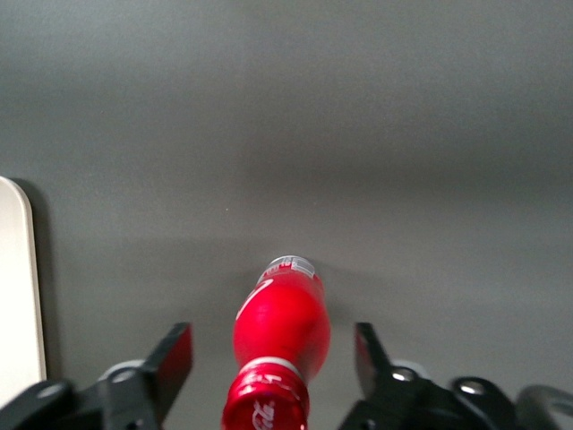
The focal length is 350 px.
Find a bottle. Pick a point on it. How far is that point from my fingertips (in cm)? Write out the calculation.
Where the fingertips would meet: pixel (268, 334), depth ≈ 15.5 cm
Bottle: pixel (281, 335), depth ≈ 14.6 cm
Forward = object depth - fingertip depth = 14.6 - 15.5 = -0.9 cm
Right of the fingertips ≈ 0.6 cm
Down from the fingertips ≈ -0.3 cm
Distance = √(forward² + right² + down²) = √((-0.9)² + 0.6² + (-0.3)²) = 1.1 cm
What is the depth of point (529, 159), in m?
0.275
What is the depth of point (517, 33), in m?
0.271
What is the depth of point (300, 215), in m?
0.284
